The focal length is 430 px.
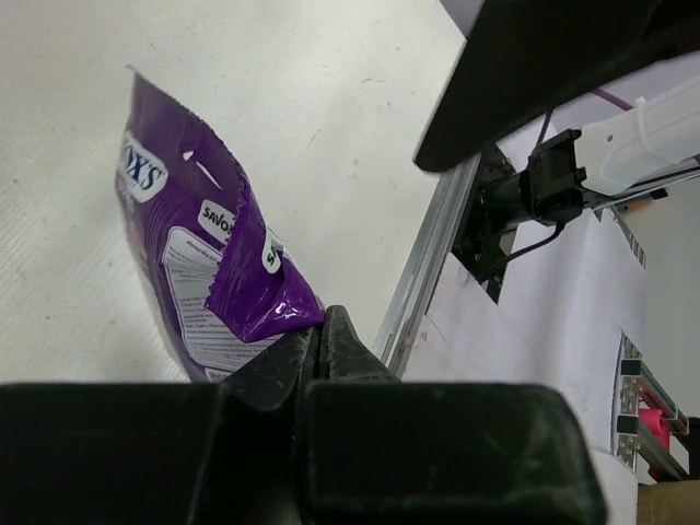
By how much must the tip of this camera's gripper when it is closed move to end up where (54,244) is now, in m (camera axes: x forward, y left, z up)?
(0.108, 0.169, 0.030)

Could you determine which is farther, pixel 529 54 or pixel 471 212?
pixel 471 212

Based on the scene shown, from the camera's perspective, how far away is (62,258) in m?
0.259

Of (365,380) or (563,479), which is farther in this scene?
(365,380)

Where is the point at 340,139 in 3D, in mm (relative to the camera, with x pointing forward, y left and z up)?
(425, 1, 126)

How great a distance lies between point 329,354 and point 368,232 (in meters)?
0.336

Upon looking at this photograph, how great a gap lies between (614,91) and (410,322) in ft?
1.753

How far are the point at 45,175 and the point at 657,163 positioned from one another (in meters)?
0.493

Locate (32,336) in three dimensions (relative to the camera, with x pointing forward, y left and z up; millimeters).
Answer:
(243, 177, -40)

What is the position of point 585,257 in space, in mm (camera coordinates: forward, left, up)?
(763, -437, 16)

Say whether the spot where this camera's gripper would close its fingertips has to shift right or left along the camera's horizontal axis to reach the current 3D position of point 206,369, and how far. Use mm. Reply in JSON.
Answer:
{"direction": "left", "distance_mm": 37}

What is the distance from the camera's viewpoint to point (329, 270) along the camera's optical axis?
0.388 metres

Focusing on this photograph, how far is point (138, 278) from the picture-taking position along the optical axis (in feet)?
0.929

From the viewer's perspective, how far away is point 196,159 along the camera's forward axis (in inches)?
4.90

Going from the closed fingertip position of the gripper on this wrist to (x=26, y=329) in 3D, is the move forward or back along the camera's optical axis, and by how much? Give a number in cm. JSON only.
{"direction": "forward", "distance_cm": 9.3}

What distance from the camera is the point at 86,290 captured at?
26.5 cm

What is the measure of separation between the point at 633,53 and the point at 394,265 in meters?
0.321

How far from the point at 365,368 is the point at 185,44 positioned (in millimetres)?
340

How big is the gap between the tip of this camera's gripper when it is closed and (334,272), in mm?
242

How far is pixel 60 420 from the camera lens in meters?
0.033

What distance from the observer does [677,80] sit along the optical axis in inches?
23.60

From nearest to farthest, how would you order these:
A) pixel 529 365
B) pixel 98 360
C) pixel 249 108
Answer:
1. pixel 98 360
2. pixel 249 108
3. pixel 529 365

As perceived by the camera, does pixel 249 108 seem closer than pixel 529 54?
No

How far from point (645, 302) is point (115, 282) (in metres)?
1.038

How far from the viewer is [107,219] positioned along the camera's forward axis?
279mm

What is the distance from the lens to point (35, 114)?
263mm

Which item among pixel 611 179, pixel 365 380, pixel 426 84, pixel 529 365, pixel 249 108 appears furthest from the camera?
pixel 529 365
